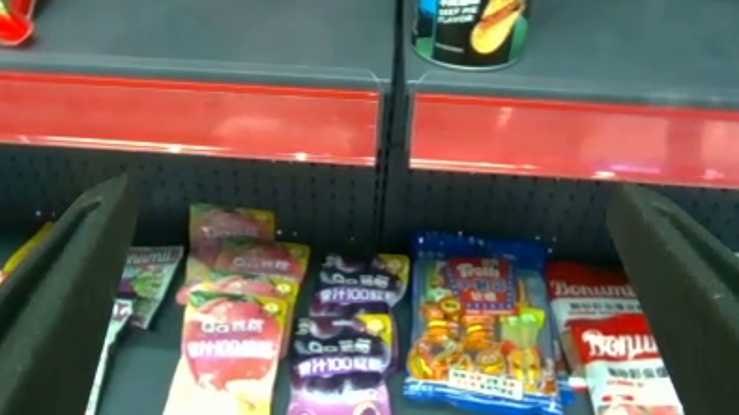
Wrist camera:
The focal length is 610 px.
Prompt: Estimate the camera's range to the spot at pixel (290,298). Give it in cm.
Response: 68.8

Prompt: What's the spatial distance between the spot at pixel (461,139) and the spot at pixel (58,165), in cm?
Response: 60.8

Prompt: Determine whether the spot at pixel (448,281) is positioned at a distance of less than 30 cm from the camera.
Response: No.

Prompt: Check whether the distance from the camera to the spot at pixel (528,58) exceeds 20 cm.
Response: Yes.

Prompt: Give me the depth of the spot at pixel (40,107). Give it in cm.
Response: 33.8

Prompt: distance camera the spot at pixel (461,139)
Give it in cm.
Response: 33.6

